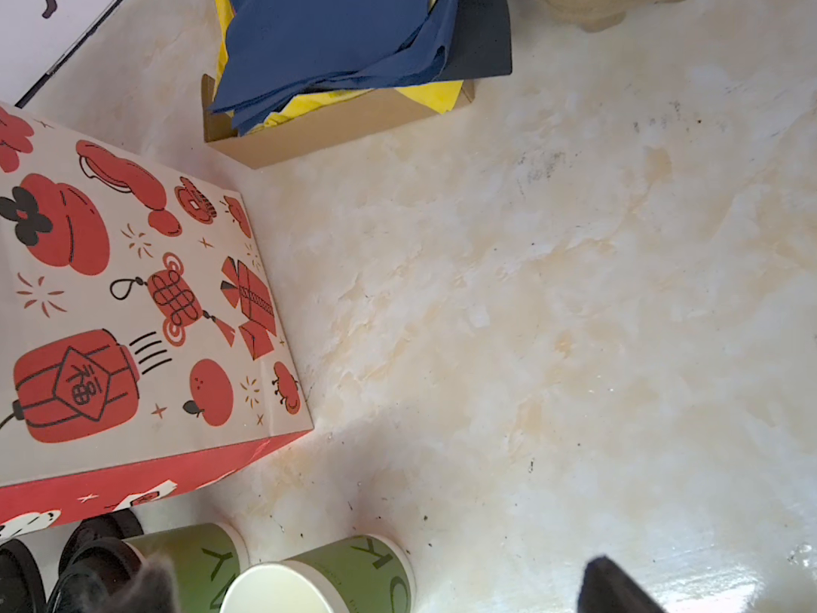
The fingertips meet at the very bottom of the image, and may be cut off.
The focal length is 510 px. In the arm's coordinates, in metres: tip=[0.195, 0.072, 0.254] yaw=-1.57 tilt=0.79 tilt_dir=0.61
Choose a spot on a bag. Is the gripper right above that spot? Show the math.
Bag: pixel (10, 393)
Where the gripper would land: (574, 448)
Gap right in the image: about -0.179 m
Gap up in the image: about 0.033 m
Image right, in the arm's axes = (cos(yaw), sin(yaw)) = (cos(-1.57), sin(-1.57)) = (0.001, -1.000)
Image up, in the arm's axes = (-sin(yaw), cos(yaw)) = (1.000, 0.001)
Move = gap right * image right + gap up * image up = -0.179 * (0.001, -1.000) + 0.033 * (1.000, 0.001) = (0.033, 0.179) m
New position = tip + move = (0.195, 0.072) + (0.033, 0.179) = (0.228, 0.251) m
Length of the move = sqrt(0.033^2 + 0.179^2) = 0.182 m
Lined up (within 0.02 m)? 0.182 >= 0.02, so no
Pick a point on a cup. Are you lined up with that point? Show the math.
Cup: pixel (316, 610)
Where the gripper would land: (574, 448)
Gap right in the image: about -0.114 m
Gap up in the image: about -0.071 m
Image right, in the arm's axes = (cos(yaw), sin(yaw)) = (cos(-1.57), sin(-1.57)) = (0.001, -1.000)
Image up, in the arm's axes = (-sin(yaw), cos(yaw)) = (1.000, 0.001)
Move = gap right * image right + gap up * image up = -0.114 * (0.001, -1.000) + (-0.071) * (1.000, 0.001) = (-0.071, 0.114) m
New position = tip + move = (0.195, 0.072) + (-0.071, 0.114) = (0.124, 0.186) m
Length of the move = sqrt((-0.071)^2 + 0.114^2) = 0.134 m
Lined up (within 0.02 m)? 0.134 >= 0.02, so no
